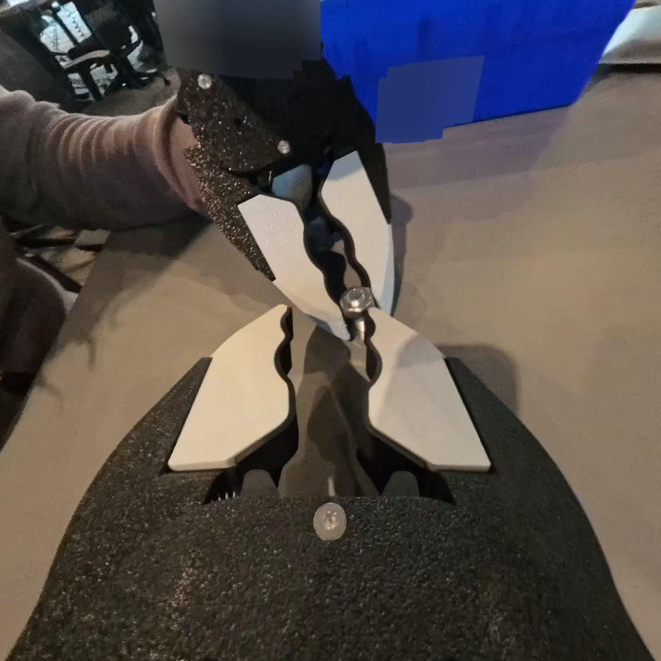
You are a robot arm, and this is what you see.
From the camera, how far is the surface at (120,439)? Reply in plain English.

The z-distance from the camera to the surface at (120,439) is 17.2 centimetres.

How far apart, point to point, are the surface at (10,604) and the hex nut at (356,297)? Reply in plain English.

Going straight from the surface at (10,604) to the hex nut at (356,297) covers 23.3 centimetres.

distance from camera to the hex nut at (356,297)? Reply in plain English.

Seen from the camera, the hex nut at (356,297) lies at a depth of 14.5 centimetres.

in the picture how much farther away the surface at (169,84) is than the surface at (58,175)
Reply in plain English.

The depth of the surface at (169,84) exceeds that of the surface at (58,175) by 259.5 centimetres.

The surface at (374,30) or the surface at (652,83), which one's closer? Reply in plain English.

Comparing the surface at (652,83) with the surface at (374,30), the nearer to the camera is the surface at (374,30).

